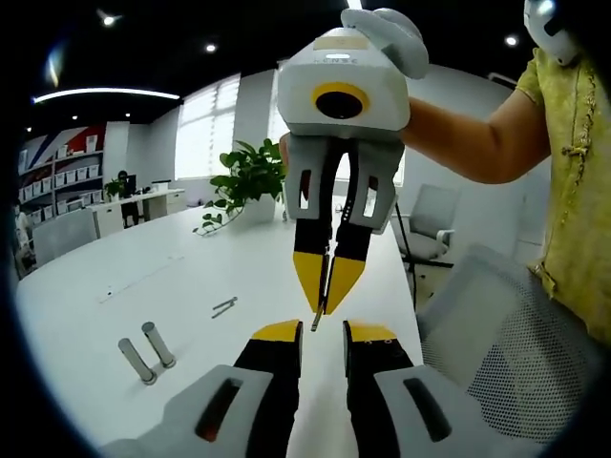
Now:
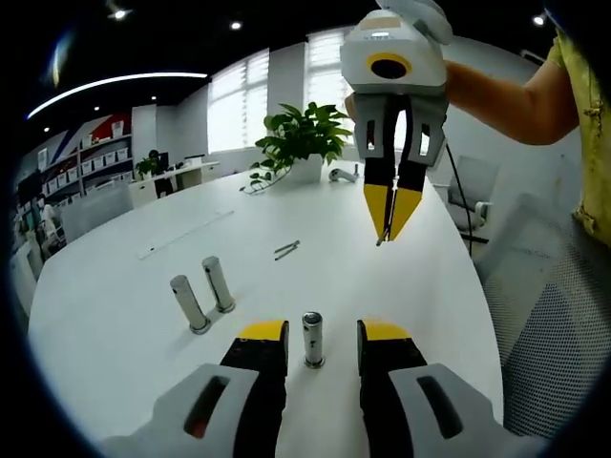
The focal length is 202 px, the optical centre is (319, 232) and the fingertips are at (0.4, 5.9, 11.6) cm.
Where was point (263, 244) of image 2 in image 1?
[207, 297]
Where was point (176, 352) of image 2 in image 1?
[130, 397]
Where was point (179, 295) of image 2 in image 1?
[126, 353]
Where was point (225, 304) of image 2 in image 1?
[167, 361]
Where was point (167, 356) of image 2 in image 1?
[123, 400]
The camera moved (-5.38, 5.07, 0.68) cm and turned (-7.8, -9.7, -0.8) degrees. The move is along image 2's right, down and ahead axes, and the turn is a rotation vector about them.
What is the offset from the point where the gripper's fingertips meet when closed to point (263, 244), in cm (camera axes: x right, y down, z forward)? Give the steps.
Match in image 1: (207, 297)
Lens distortion: too large to triangulate
Depth ~ 34.8 cm
Right of the camera ~ -9.8 cm
Down from the camera ~ 2.2 cm
From the fingertips = (right, down, depth) - fingertips = (-9.8, 2.2, 34.8) - (0.4, 5.9, 11.6) = (-10.2, -3.7, 23.2) cm
Between the fingers? no
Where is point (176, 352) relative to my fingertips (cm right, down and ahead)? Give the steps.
Match in image 1: (130, 397)
Lens distortion: too large to triangulate
Depth ~ 13.7 cm
Right of the camera ~ -14.4 cm
Down from the camera ~ 12.1 cm
From the fingertips = (right, down, depth) - fingertips = (-14.4, 12.1, 13.7) - (0.4, 5.9, 11.6) = (-14.8, 6.2, 2.1) cm
Between the fingers? no
